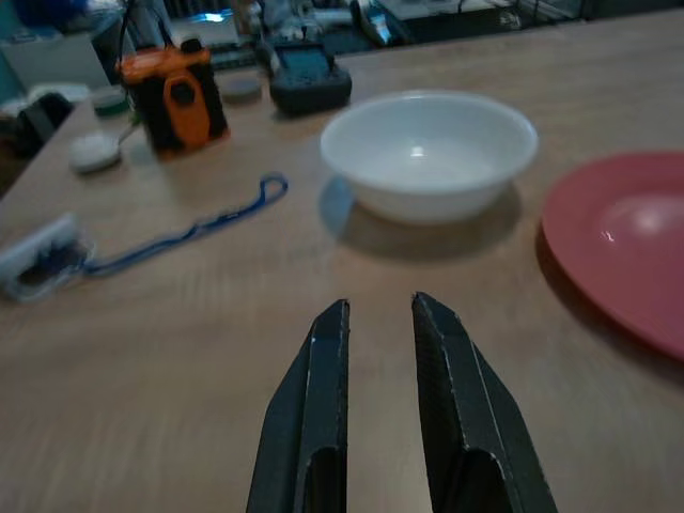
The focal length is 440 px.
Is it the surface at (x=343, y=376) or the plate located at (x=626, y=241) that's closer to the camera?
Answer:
surface at (x=343, y=376)
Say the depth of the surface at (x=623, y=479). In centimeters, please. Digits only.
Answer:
17.6
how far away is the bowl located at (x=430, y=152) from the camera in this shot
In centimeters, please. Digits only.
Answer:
38.4
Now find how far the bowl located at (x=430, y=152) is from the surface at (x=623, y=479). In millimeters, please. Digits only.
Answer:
276
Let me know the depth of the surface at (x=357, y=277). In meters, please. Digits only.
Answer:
0.286
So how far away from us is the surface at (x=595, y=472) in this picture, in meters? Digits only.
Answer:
0.179
